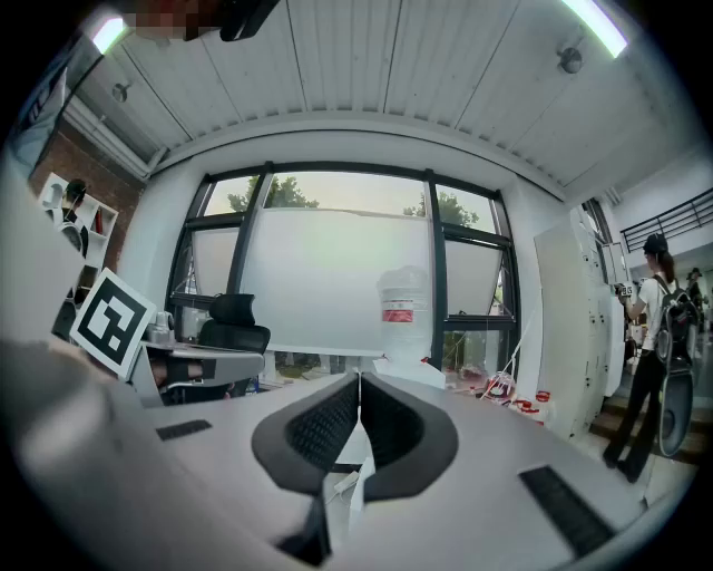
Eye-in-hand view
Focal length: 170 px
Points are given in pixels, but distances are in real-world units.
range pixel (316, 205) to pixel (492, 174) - 1.90 metres
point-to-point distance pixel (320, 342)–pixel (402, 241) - 1.08 metres
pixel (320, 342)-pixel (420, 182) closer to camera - Pixel (320, 342)
